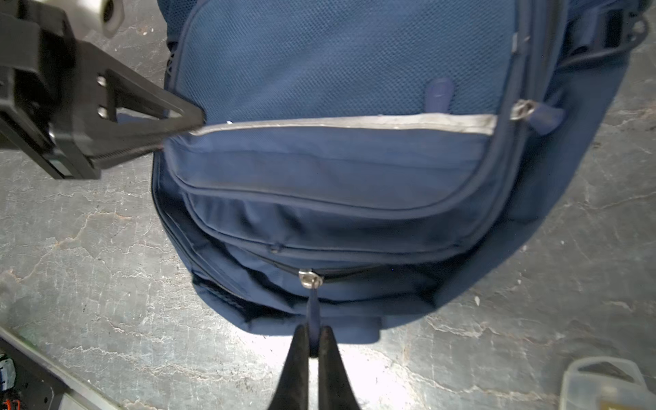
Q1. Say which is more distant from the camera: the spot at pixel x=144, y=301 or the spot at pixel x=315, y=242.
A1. The spot at pixel x=144, y=301.

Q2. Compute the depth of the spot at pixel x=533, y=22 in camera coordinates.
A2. About 4.5 in.

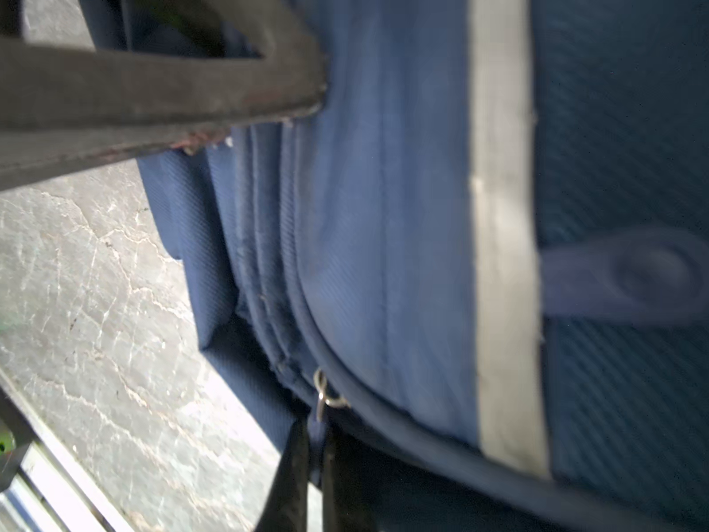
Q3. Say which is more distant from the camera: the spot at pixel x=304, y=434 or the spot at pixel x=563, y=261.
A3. The spot at pixel x=304, y=434.

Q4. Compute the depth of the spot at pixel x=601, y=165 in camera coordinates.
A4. About 2.2 in.

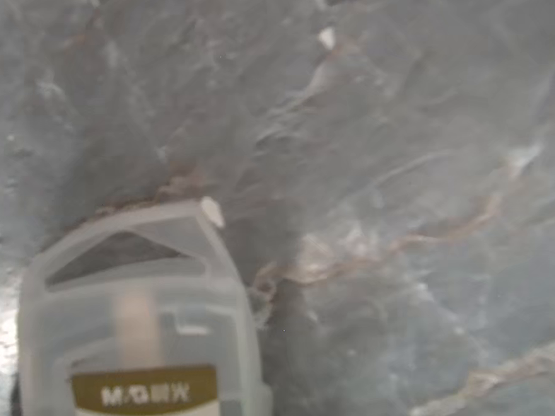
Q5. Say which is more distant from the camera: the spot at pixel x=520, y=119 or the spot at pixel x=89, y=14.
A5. The spot at pixel x=520, y=119.

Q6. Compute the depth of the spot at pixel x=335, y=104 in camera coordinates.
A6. About 3.1 in.

